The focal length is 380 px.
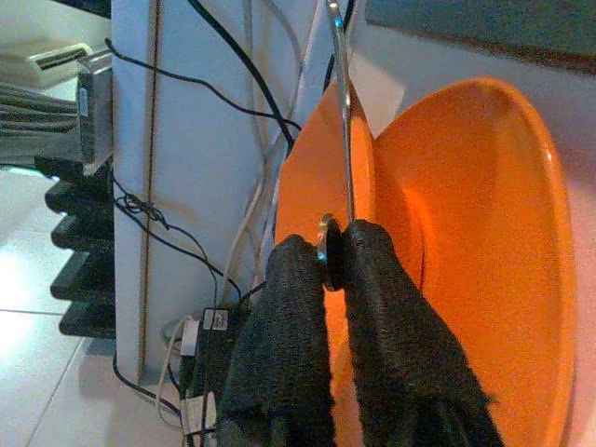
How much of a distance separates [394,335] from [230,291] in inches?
21.04

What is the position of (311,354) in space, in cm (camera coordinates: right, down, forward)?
(0.2, 2.2, 6.3)

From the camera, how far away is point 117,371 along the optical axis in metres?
0.655

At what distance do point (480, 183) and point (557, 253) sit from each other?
58 mm

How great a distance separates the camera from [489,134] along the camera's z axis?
0.479 feet

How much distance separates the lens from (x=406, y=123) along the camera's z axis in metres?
0.207

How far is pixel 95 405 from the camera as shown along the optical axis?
64.1 centimetres

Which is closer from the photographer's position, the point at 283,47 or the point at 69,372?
the point at 283,47

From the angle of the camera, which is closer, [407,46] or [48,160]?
[407,46]

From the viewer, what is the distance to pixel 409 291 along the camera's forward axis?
0.239ft

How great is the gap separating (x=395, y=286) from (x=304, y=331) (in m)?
0.020

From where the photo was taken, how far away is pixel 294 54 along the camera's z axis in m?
0.416

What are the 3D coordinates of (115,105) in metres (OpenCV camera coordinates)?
(-0.203, -0.132, 0.409)

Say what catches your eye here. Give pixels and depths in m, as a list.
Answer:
- metal spoon (342, 111): 0.151 m

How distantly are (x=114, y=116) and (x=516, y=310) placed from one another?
0.430 m

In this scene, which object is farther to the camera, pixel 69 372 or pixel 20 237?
pixel 20 237

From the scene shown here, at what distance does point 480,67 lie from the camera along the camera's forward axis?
0.172 meters

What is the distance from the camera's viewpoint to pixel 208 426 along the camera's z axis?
49.6 cm
